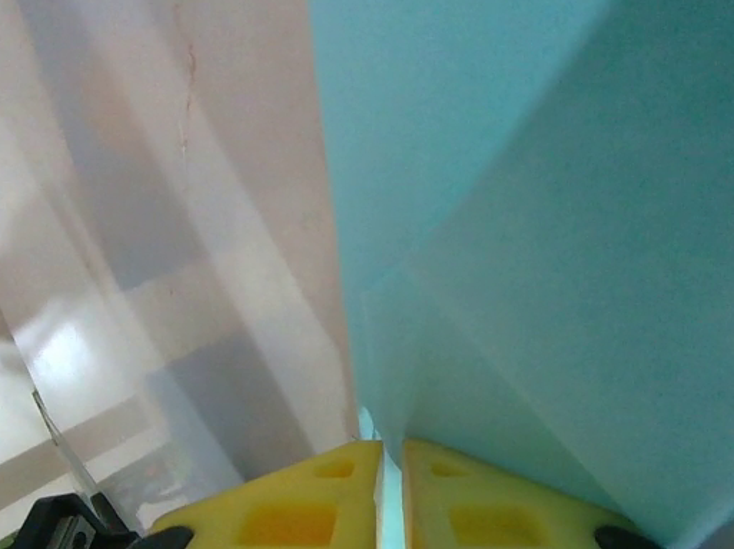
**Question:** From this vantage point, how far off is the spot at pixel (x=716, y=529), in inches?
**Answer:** Estimated at 2.2 inches.

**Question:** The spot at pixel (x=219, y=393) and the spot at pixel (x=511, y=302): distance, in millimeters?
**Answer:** Straight line: 118 millimeters.

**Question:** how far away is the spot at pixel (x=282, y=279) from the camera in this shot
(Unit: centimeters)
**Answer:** That's 10.7 centimeters.

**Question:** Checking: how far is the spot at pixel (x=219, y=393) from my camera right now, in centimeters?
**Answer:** Roughly 16.3 centimeters.

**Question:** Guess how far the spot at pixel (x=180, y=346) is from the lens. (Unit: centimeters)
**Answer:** Roughly 17.3 centimeters from the viewpoint.

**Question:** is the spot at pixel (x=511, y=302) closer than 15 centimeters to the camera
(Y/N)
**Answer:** Y

